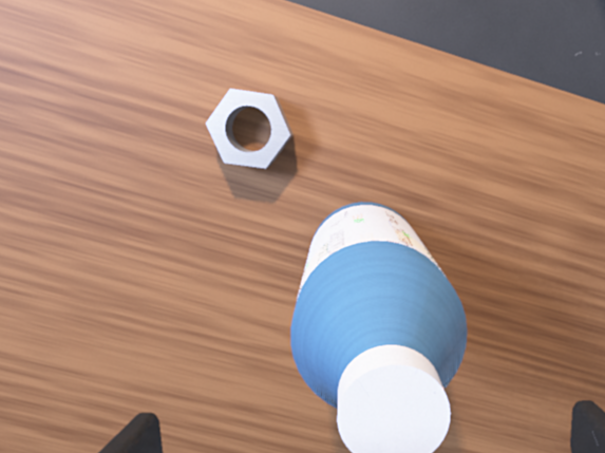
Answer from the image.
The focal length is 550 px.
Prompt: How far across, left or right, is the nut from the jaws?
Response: 72 millimeters left

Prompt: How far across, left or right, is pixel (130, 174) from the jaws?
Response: 132 millimeters left

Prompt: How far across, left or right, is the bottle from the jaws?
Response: 3 millimeters right

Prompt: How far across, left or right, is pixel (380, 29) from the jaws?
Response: 10 millimeters right

